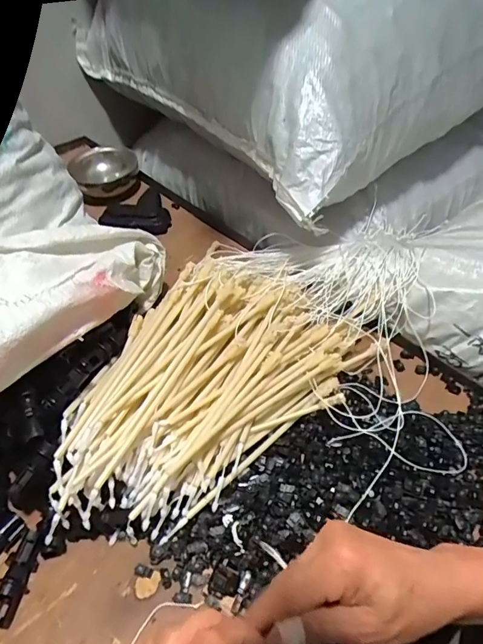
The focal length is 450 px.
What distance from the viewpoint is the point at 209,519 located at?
1.318 ft

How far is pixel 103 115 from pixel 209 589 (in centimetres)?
82.5

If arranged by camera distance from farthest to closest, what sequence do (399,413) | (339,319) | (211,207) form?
(211,207)
(339,319)
(399,413)

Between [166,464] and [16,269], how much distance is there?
0.727 ft

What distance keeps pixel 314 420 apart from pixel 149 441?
17.0 centimetres

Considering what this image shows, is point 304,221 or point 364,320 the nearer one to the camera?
point 304,221

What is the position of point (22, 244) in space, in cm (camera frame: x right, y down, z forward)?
(-19.9, -7.0, 40.9)

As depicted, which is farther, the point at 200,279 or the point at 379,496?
the point at 200,279

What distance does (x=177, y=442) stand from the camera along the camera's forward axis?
411 millimetres

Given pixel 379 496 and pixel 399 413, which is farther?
pixel 399 413

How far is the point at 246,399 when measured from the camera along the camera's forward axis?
17.79 inches

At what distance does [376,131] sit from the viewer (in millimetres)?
498

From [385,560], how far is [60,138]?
34.61 inches

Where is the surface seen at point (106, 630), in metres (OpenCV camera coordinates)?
(-0.106, 0.243, 0.356)

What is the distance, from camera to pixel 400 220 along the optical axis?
70.0cm

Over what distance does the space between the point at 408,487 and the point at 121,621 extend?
0.863 feet

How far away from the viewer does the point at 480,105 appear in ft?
2.554

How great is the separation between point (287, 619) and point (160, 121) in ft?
2.533

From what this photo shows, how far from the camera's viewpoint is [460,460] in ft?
1.402

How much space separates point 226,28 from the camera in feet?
1.637

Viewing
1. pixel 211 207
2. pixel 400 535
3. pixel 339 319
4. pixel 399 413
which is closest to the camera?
pixel 400 535

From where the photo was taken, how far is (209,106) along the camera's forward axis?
574 mm

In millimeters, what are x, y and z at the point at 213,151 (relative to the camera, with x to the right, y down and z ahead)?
(-43, -268, 709)
